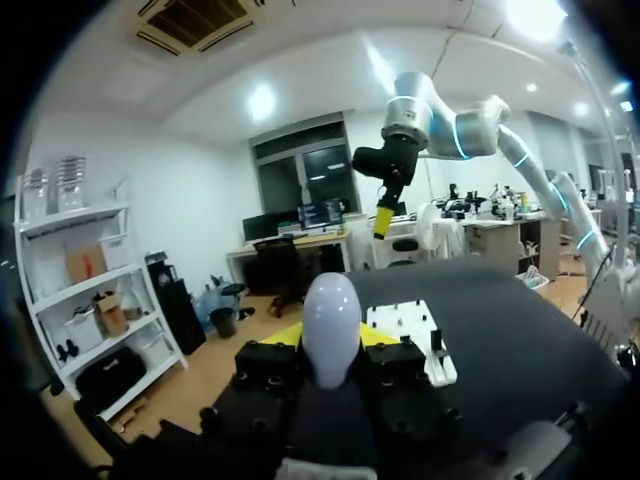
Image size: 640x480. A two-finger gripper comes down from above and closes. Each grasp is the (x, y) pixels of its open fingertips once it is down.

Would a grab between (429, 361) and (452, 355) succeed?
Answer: No

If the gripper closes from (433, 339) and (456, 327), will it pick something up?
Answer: No

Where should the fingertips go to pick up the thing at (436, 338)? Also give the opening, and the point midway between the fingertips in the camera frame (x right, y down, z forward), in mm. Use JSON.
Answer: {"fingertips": [[426, 349], [446, 342]], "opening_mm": 43, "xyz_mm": [197, 187, 319]}

